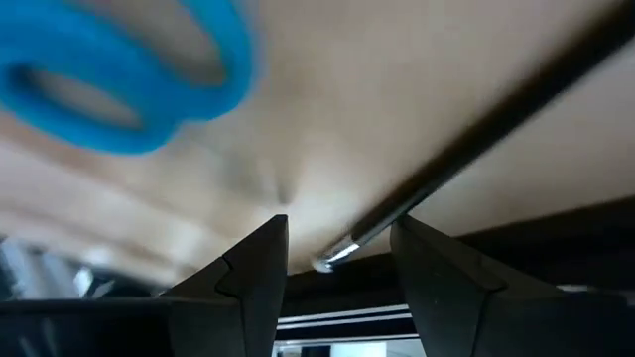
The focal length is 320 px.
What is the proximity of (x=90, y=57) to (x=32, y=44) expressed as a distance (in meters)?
0.01

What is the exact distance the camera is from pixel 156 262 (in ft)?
0.60

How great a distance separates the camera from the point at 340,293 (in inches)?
5.86

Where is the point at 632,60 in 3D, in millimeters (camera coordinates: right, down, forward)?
(59, -22, 60)

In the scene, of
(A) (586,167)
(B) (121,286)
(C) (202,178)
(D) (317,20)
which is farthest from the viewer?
(B) (121,286)

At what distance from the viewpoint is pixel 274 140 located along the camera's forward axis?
88mm

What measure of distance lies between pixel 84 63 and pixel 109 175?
0.186 feet

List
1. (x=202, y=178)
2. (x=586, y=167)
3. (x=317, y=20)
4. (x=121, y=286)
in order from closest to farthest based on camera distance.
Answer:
(x=317, y=20) < (x=586, y=167) < (x=202, y=178) < (x=121, y=286)

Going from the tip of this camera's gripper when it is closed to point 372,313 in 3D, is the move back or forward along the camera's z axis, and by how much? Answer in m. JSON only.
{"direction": "forward", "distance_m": 0.033}

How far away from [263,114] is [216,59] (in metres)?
0.02

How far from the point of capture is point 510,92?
0.07 meters

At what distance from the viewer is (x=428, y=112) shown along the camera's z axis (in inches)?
2.93

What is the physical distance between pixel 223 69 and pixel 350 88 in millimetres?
27

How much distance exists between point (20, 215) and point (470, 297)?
18.8 cm

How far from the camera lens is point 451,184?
0.10 m

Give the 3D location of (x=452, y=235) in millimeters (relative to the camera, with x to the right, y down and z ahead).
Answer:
(51, 22, 119)

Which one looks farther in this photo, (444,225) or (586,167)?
(444,225)

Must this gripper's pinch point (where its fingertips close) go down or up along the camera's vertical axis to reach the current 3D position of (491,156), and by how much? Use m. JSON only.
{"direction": "up", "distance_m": 0.024}

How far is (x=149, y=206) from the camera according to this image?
12.7cm

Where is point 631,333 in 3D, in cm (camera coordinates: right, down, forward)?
(3.6, 1.8, 3.7)

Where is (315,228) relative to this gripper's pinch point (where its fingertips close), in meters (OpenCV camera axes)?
(-0.011, 0.002, 0.017)

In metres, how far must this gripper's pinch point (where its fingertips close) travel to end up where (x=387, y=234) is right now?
0.02

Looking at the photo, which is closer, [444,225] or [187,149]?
[187,149]

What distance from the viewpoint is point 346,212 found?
0.11 metres

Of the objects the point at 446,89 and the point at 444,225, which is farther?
the point at 444,225

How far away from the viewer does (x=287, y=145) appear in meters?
0.09

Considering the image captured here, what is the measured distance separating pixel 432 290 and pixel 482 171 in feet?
0.12
